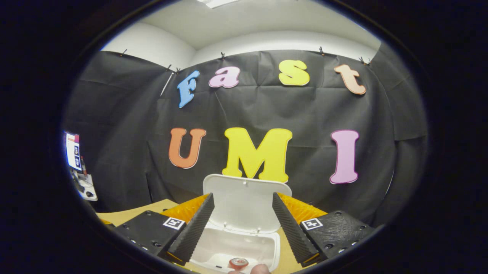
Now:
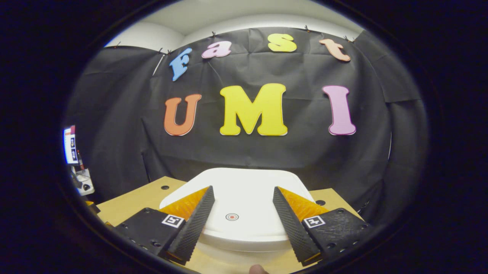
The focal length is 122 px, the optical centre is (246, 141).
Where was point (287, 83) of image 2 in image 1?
[295, 128]
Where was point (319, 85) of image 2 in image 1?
[328, 129]
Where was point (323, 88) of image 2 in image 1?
[332, 134]
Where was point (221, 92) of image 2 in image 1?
[225, 133]
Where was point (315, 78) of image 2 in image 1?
[326, 120]
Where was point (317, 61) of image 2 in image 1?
[329, 98]
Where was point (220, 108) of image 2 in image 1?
[224, 149]
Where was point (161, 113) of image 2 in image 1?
[166, 141]
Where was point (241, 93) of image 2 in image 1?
[245, 137]
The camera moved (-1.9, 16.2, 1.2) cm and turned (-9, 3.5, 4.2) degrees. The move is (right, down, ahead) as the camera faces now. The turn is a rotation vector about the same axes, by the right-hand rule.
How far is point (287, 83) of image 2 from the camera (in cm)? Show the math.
Match in image 1: (295, 128)
Lens distortion: too large to triangulate
Estimated depth ≈ 53.5 cm
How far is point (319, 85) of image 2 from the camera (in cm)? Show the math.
Match in image 1: (328, 129)
Lens distortion: too large to triangulate
Estimated depth ≈ 48.6 cm
